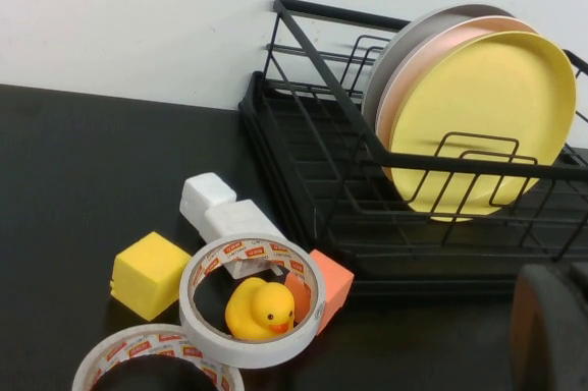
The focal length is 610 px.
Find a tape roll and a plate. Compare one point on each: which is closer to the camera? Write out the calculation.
Tape roll: pixel (246, 354), depth: about 36.1 cm
Plate: pixel (503, 86), depth: about 59.5 cm
Depths: 36.1 < 59.5
Closer: tape roll
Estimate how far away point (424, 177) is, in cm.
56.7
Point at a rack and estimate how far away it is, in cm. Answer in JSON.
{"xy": [324, 187], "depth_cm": 58.4}
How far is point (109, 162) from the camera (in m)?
0.539
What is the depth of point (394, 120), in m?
0.547
